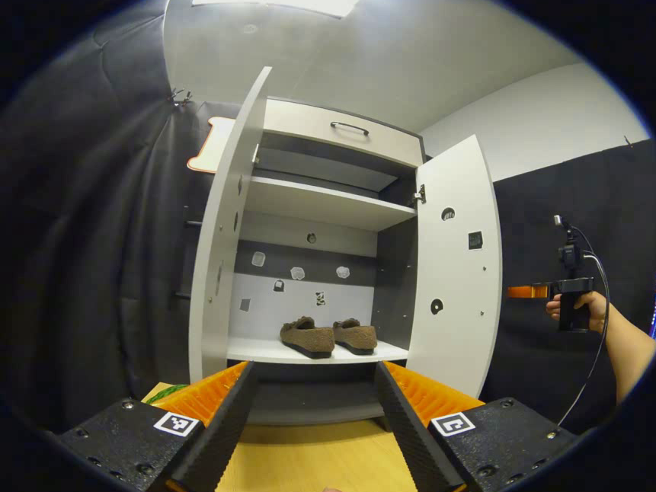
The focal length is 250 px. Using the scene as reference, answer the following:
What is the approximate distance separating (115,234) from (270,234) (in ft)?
1.705

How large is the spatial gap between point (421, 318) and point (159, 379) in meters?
0.943

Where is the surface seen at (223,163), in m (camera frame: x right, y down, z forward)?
(-0.120, -0.111, 0.251)

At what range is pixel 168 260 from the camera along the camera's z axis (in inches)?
27.49

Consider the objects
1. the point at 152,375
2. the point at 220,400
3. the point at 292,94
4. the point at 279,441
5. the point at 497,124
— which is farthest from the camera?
the point at 292,94

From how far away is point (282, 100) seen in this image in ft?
1.962

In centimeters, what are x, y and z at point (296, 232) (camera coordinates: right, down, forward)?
(-10.6, -5.1, 79.9)

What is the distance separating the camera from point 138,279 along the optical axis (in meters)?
0.612

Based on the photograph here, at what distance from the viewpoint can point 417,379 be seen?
0.109 meters

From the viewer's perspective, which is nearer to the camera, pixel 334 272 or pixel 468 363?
pixel 468 363

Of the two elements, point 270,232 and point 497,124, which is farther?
point 497,124

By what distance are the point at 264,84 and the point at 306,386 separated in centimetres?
92.4

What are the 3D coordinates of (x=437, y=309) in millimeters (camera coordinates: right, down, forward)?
(259, 165, 513)

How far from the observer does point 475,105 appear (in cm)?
143.4

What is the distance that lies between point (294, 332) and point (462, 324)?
388 millimetres

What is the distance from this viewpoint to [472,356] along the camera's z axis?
372 millimetres

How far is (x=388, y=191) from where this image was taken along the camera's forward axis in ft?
2.752

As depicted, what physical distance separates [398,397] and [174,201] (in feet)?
2.949

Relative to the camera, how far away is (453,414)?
0.063 metres

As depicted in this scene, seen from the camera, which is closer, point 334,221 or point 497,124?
point 334,221

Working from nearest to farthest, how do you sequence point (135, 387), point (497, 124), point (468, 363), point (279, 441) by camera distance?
point (468, 363), point (279, 441), point (135, 387), point (497, 124)

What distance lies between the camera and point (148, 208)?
670mm

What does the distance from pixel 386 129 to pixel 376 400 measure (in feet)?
3.243
